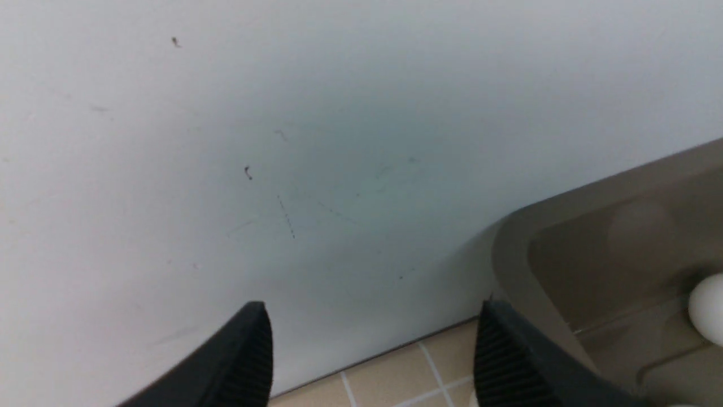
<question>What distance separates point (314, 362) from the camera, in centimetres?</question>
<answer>27.0 cm.</answer>
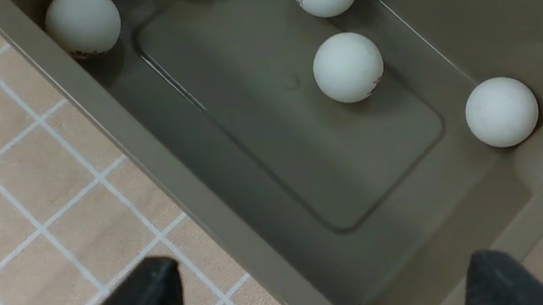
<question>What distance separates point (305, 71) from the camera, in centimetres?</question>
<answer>46.9 cm.</answer>
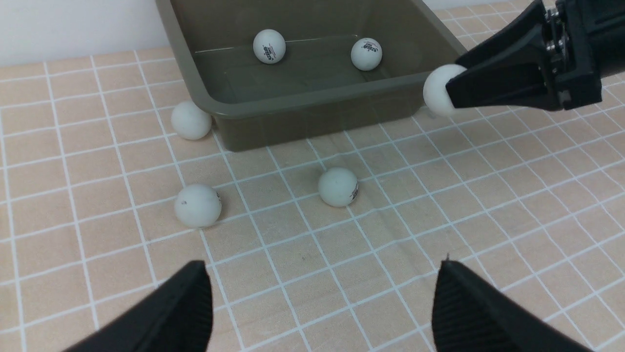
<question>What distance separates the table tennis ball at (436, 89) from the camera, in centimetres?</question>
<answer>33.3 cm.</answer>
